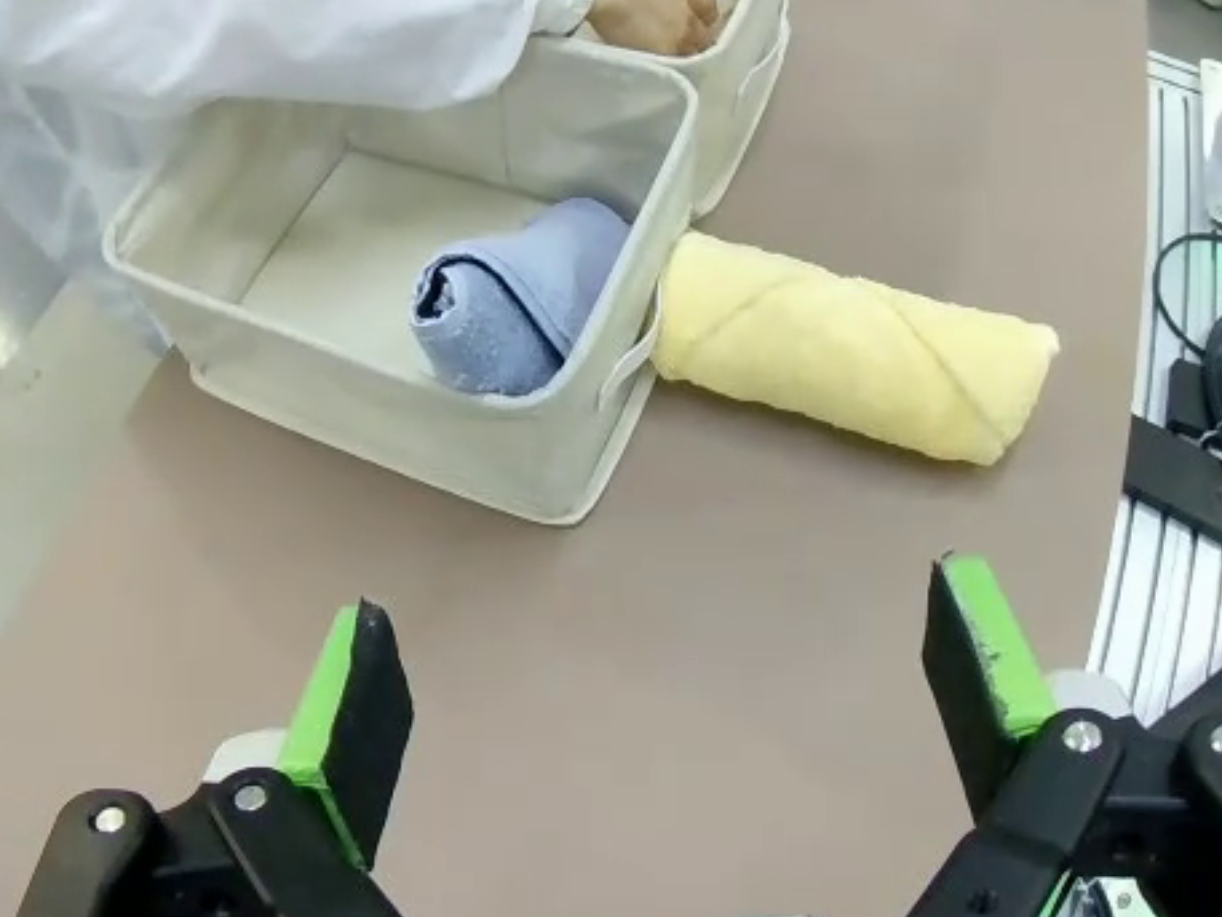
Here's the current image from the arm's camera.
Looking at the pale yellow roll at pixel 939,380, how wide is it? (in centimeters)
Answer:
7.9 cm
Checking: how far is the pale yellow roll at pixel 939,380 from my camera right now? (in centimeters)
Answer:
47.9 cm
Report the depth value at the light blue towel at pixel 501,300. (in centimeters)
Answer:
40.7 cm
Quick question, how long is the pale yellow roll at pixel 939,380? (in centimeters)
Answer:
20.8 cm
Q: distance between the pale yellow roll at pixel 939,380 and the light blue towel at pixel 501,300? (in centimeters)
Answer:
23.6 cm
